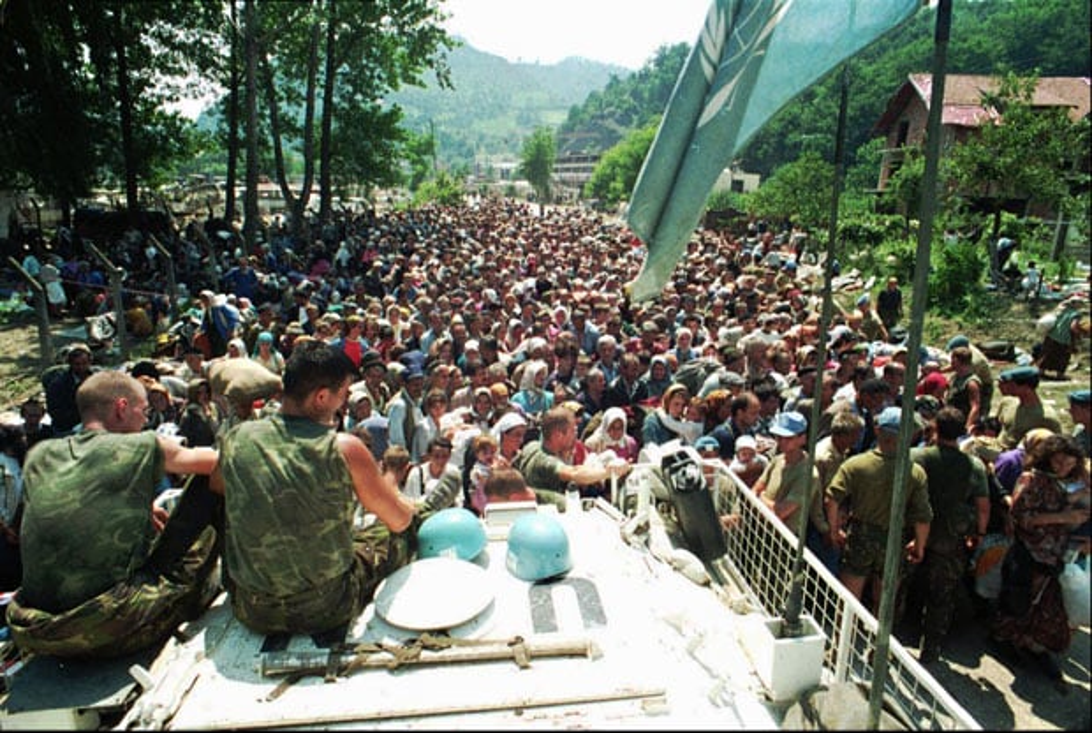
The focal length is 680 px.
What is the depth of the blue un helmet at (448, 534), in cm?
373.4
